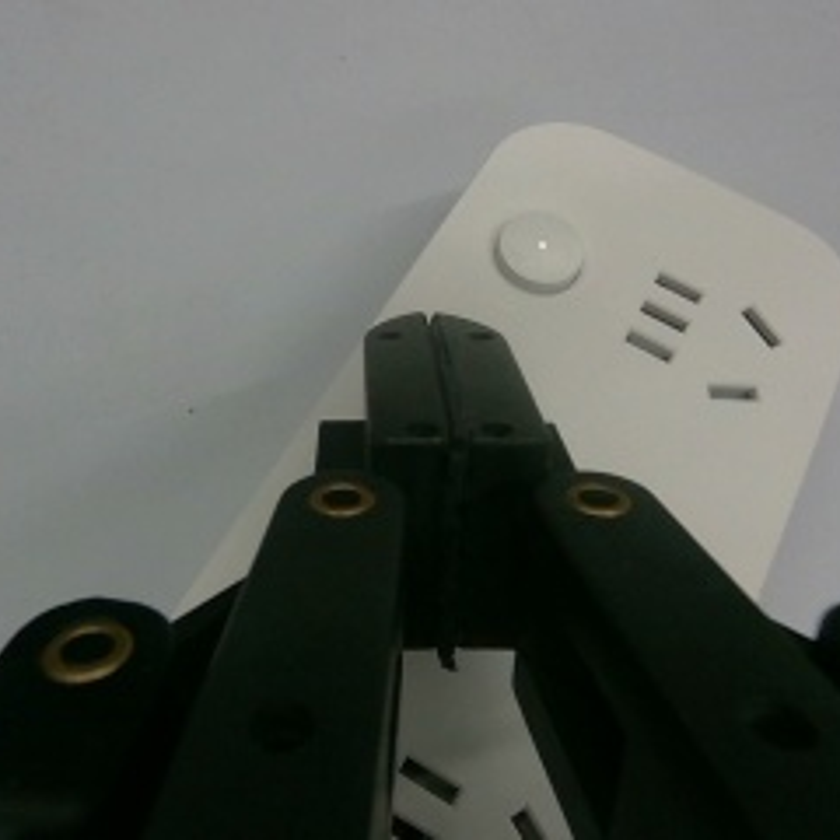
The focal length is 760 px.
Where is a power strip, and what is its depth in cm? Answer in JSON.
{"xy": [670, 302], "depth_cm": 12.4}
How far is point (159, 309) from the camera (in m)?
0.153
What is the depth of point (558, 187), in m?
0.133
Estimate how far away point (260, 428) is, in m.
0.144
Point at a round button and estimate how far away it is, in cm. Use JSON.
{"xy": [537, 253], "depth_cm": 12.5}
